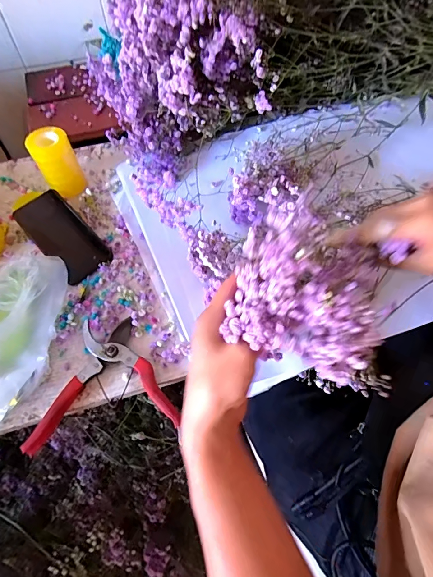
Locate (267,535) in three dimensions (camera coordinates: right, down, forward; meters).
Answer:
(0.040, 0.191, 0.260)

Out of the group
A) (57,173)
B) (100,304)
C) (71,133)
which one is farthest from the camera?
(71,133)

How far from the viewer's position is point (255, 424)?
482 millimetres

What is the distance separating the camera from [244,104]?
23.54 inches

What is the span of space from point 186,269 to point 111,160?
0.288 meters

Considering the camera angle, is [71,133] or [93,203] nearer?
[93,203]

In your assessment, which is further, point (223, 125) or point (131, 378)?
point (223, 125)

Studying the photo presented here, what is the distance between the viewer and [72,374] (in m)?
0.420

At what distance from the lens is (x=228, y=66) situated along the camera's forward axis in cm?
53.6

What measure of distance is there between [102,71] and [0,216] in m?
0.315

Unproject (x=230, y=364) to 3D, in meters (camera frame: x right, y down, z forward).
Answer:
(0.011, 0.061, 0.272)

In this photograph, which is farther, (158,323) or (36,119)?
(36,119)

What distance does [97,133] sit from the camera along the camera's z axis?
0.671 meters

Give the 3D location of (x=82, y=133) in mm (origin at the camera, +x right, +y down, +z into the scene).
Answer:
(-265, -308, 667)

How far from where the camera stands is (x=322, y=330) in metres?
0.296

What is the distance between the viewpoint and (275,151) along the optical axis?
516 millimetres

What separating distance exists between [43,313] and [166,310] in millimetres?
150

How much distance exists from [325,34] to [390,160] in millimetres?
247

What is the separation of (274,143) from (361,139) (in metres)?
0.183

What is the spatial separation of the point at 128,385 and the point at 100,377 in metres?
0.035

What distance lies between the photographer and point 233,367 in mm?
271

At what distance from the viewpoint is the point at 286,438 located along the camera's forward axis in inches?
17.74

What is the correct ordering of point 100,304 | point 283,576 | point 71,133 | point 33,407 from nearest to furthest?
point 283,576, point 33,407, point 100,304, point 71,133
